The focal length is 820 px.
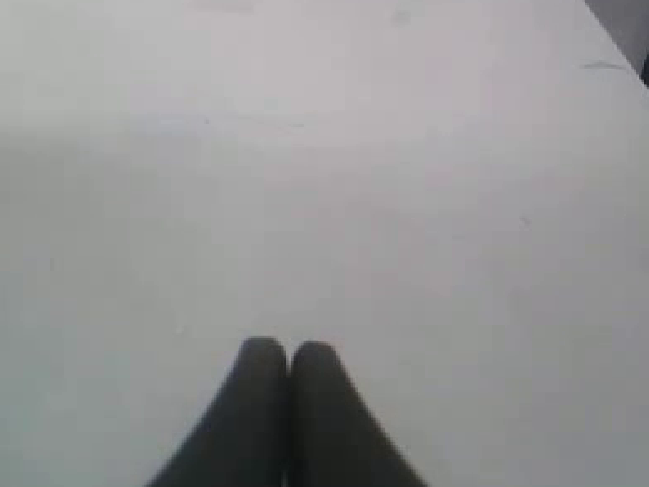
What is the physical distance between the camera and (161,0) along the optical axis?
0.61 meters

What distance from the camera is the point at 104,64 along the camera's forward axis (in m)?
0.52

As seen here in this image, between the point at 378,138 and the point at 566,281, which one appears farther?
the point at 378,138

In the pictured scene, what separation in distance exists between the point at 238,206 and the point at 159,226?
0.04 metres

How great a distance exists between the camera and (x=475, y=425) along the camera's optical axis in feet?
1.06

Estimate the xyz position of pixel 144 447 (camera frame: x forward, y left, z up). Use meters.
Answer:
(0.302, 0.065, -0.073)

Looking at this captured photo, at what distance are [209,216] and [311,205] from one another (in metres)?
0.05

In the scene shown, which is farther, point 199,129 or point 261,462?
point 199,129

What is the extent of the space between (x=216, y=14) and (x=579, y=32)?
274 millimetres

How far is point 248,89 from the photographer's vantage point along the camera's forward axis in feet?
1.69

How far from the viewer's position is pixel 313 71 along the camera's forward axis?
54.1 centimetres

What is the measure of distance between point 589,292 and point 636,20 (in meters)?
0.46

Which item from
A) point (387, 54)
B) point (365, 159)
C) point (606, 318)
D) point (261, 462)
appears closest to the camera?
point (261, 462)

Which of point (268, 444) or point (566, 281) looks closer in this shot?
point (268, 444)

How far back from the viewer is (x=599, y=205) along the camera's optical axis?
0.45 meters

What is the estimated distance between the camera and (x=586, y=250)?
41.7cm

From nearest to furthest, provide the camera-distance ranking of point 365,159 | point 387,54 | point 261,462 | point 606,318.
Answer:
point 261,462 < point 606,318 < point 365,159 < point 387,54

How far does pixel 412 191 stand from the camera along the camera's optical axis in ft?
1.45

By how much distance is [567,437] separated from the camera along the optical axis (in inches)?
12.81

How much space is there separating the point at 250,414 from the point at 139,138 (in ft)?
1.27

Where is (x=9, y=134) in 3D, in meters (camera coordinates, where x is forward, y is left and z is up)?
(0.451, 0.176, 0.061)

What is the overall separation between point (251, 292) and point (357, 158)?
12.7 centimetres

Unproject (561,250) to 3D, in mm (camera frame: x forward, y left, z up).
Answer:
(415, -117, -3)
